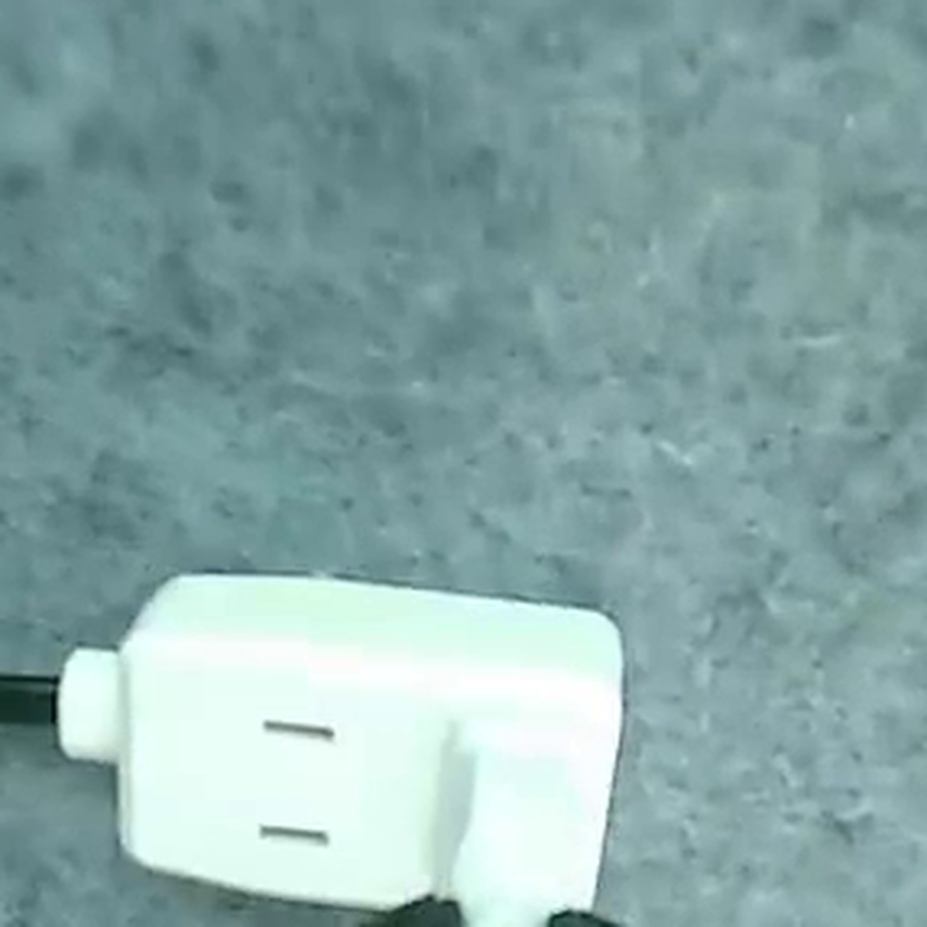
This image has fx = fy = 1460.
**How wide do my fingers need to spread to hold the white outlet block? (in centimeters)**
To fit around the white outlet block, the fingers should spread 3.3 cm.

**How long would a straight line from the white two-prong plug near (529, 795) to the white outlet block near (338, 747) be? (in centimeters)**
A string stretched from the white two-prong plug to the white outlet block would measure 2.2 cm.

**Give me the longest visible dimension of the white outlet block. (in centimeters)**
The actual length of the white outlet block is close to 5.6 cm.

